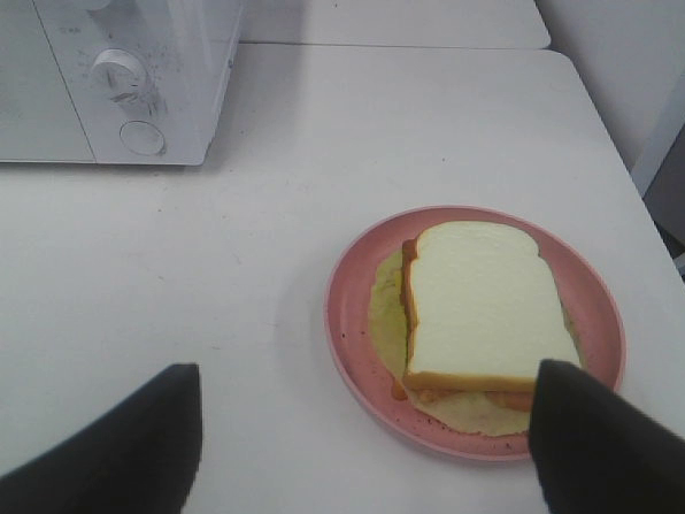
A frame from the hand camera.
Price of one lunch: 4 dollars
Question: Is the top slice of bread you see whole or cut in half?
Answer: The top slice of bread is whole.

Question: The sandwich at (484, 305) is on the left or the right of the end effector?
Answer: Pretty sure it's right.

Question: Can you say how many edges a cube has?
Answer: 12 edges

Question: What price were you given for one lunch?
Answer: 4 dollars

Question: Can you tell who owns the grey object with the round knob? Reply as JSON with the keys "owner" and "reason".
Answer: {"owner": null, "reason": "I can't tell who owns it from the photo."}

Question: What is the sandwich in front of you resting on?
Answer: The sandwich is resting on a round pink plate.

